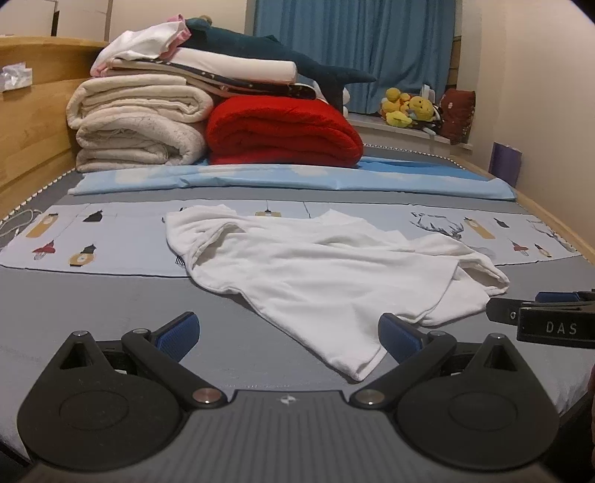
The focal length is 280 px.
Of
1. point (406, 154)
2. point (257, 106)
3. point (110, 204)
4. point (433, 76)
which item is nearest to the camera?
point (110, 204)

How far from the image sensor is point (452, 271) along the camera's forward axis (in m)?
0.433

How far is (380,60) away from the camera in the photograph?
1771 mm

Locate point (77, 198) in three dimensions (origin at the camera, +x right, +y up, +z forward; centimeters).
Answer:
(-67.0, 15.4, 67.5)

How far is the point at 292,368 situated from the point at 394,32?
2497 mm

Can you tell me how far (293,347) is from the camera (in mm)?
336

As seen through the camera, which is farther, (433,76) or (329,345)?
(433,76)

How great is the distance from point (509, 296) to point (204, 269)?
23.67 inches

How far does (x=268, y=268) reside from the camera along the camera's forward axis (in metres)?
0.453

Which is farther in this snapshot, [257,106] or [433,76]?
[433,76]

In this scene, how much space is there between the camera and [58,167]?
2.569ft

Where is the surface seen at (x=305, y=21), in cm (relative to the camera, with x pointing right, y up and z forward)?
(11.8, 172.2, 158.3)

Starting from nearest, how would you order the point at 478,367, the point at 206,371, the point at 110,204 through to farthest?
the point at 478,367
the point at 206,371
the point at 110,204

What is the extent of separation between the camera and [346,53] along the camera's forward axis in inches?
68.48

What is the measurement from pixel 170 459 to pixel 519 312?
21.4 cm

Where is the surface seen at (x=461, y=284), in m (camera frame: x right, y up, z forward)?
(0.311, -0.066, 0.430)

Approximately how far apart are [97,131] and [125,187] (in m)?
0.335

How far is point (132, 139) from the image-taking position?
83.7 centimetres

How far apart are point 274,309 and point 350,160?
79.6 centimetres

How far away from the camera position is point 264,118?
34.20 inches

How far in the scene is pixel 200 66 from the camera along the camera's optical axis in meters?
0.847

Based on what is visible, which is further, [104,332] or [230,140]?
[230,140]

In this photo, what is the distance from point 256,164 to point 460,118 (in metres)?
1.403
